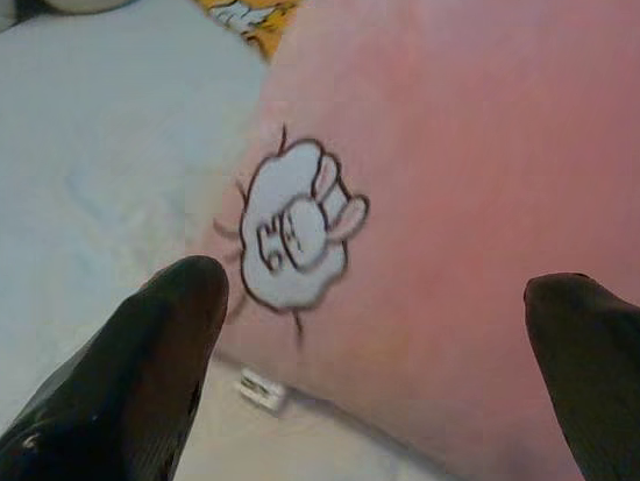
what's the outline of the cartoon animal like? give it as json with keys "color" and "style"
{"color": "dark brown", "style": "simple line drawing"}
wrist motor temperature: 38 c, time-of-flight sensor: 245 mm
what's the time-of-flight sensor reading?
the time-of-flight sensor reads 245 mm.
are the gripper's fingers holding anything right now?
no, they're open and empty
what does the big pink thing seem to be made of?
soft fabric
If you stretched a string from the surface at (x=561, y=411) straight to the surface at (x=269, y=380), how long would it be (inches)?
8.4 in
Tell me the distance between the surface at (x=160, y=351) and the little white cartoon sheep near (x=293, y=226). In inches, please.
6.1 in
